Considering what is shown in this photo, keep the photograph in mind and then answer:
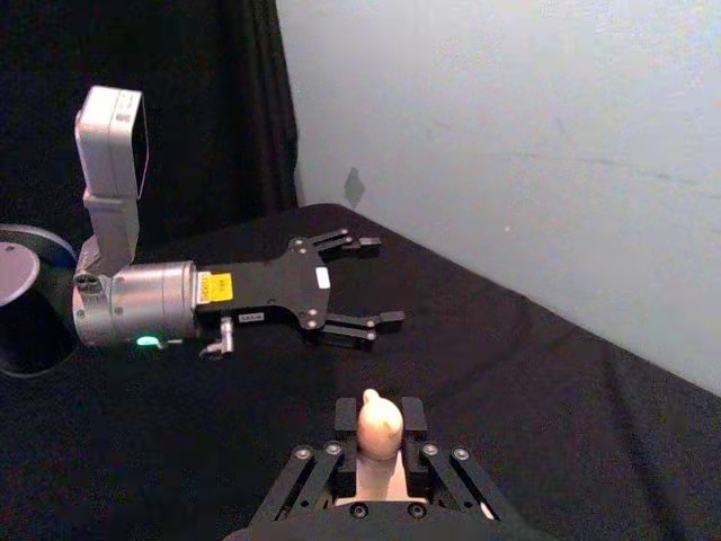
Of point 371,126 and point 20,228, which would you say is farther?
point 371,126

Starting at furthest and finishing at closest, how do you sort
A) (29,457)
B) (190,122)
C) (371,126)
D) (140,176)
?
(190,122) → (371,126) → (29,457) → (140,176)

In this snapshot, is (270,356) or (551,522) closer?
(551,522)

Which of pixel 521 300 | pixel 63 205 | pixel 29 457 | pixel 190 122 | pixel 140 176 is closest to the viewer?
pixel 140 176

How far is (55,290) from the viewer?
28.6cm

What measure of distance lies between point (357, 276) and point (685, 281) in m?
0.357

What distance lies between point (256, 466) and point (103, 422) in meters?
0.151

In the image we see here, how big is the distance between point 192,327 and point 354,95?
51.6 centimetres

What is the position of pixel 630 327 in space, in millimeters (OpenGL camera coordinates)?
(271, -56, -439)

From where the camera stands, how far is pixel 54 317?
0.288 meters

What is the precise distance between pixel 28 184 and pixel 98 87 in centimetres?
67.8

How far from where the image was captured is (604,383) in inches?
15.66

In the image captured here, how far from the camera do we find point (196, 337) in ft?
1.046

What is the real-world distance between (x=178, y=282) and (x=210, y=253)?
0.395 meters

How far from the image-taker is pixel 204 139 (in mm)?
858

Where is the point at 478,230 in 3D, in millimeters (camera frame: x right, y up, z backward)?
(154, 52, -571)

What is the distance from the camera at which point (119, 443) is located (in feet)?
1.188

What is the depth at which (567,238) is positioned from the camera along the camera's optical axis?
0.467 m

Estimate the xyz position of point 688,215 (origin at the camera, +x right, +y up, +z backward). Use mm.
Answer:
(275, 46, -366)

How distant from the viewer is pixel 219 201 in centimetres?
92.2

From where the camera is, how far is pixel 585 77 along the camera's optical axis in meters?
0.400

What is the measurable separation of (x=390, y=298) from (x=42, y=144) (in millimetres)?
633

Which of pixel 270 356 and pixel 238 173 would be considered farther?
pixel 238 173
